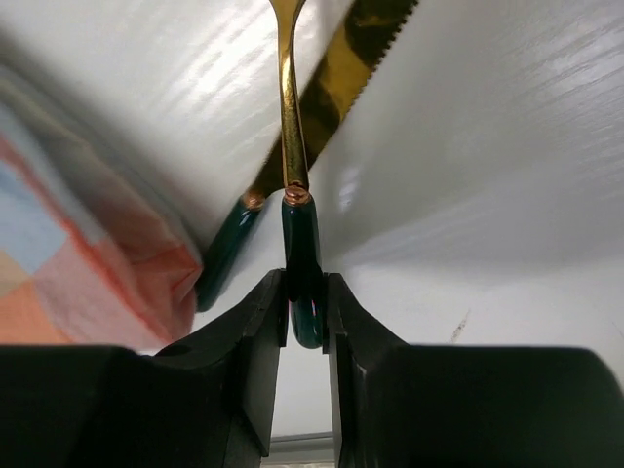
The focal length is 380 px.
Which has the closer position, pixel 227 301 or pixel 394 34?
pixel 394 34

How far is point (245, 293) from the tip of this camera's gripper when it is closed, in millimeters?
54

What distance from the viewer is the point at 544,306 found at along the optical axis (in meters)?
0.155

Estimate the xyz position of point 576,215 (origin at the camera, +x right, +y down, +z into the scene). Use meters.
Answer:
(0.085, -0.005, 0.125)

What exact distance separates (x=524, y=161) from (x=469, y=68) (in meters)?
0.035

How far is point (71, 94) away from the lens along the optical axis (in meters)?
0.134

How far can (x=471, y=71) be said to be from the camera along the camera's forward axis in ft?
0.339

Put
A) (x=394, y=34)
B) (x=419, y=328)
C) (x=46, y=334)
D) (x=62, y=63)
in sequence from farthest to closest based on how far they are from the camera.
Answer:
1. (x=46, y=334)
2. (x=419, y=328)
3. (x=62, y=63)
4. (x=394, y=34)

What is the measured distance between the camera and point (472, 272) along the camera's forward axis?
151 mm

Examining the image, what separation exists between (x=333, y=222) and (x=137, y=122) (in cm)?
8.0

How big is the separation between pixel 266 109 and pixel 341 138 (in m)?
0.026

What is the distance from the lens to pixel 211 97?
0.407 ft

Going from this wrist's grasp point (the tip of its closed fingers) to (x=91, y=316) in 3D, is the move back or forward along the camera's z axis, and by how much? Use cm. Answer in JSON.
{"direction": "forward", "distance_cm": 4.0}

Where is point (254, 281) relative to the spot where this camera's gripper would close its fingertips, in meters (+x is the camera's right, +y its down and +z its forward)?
(-0.025, 0.005, 0.033)

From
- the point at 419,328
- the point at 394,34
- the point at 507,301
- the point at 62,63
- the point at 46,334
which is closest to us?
the point at 394,34

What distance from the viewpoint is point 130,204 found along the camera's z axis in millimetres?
156

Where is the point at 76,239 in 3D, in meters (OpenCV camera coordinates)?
(-0.083, 0.003, 0.129)

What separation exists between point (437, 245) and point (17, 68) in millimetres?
163

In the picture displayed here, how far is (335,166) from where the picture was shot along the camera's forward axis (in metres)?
0.132

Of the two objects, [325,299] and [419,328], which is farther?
[419,328]

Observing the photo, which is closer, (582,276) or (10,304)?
(582,276)

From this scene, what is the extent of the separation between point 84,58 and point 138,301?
0.276 ft

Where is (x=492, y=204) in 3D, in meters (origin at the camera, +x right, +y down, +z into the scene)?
(0.058, -0.009, 0.129)

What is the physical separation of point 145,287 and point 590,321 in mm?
178

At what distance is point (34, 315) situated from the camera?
8.43 inches

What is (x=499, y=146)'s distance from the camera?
0.115 m

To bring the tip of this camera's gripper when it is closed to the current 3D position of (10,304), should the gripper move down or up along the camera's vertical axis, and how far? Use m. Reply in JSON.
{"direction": "down", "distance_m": 0.024}
